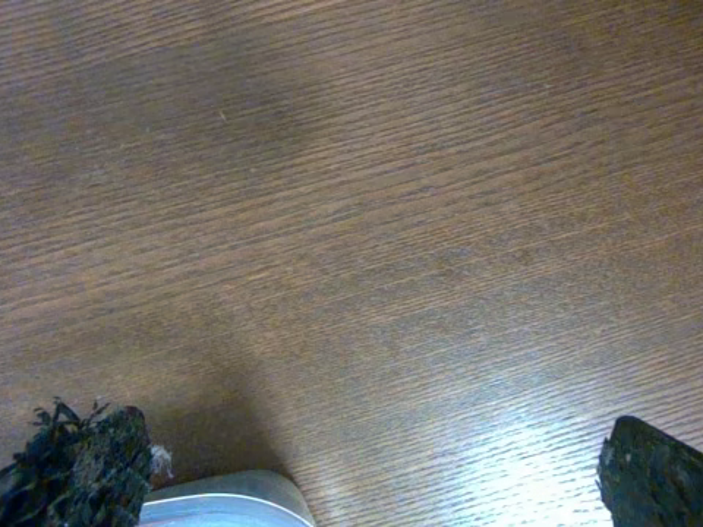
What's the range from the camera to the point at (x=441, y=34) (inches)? roughly 8.2 inches
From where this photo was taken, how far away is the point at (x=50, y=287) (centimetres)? roughly 21.0 centimetres
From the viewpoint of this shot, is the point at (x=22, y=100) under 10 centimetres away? no
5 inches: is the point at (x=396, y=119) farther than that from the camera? yes
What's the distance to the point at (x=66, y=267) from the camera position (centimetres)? roughly 20.9 centimetres
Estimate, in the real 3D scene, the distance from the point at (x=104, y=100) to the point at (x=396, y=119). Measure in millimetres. roughly 125 millimetres
